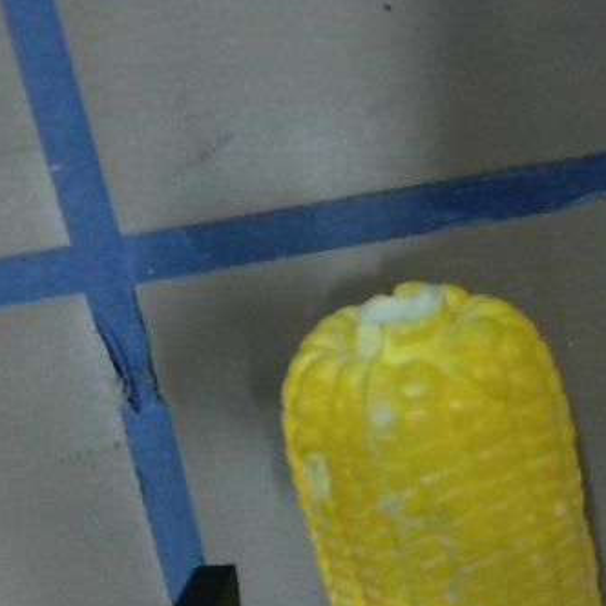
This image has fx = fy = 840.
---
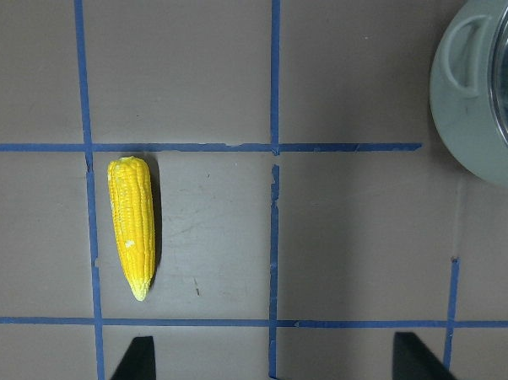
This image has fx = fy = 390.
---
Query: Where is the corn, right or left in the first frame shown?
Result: Right.
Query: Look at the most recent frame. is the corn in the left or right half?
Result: Left.
